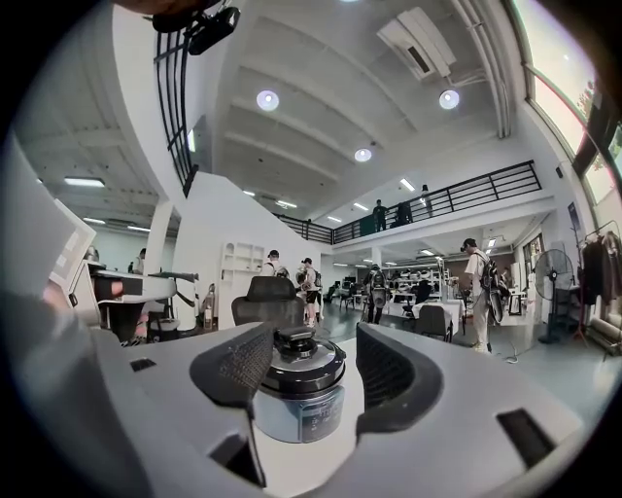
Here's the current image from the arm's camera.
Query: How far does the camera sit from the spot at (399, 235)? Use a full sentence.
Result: The camera's distance to the spot at (399, 235) comes out to 4.38 metres.
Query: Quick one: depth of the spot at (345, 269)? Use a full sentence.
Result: The z-distance from the camera to the spot at (345, 269) is 6.77 metres.
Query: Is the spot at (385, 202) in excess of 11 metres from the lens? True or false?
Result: False.
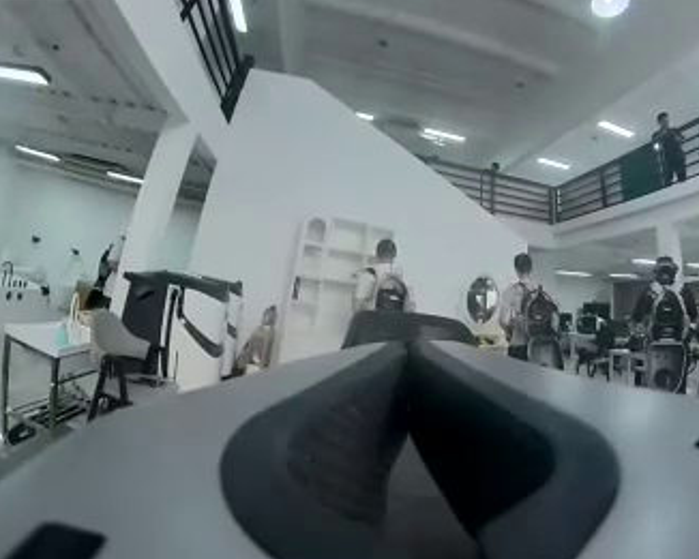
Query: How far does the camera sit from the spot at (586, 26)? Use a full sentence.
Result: The camera's distance to the spot at (586, 26) comes out to 3.50 metres.
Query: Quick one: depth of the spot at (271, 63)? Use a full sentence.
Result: The z-distance from the camera to the spot at (271, 63) is 5.23 metres.
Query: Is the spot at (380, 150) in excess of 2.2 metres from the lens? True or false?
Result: True.
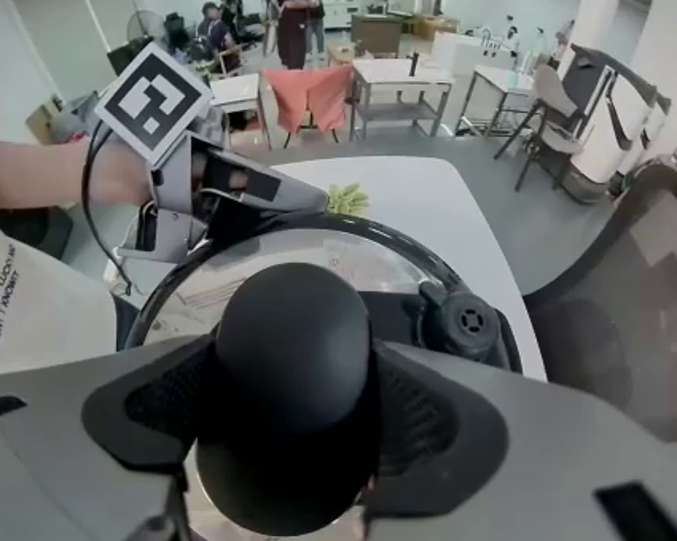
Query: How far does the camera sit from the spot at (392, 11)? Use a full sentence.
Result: The camera's distance to the spot at (392, 11) comes out to 3.68 metres.
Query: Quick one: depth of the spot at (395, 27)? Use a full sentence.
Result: The z-distance from the camera to the spot at (395, 27) is 2.88 metres.
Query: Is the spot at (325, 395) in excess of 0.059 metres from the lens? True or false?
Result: True.
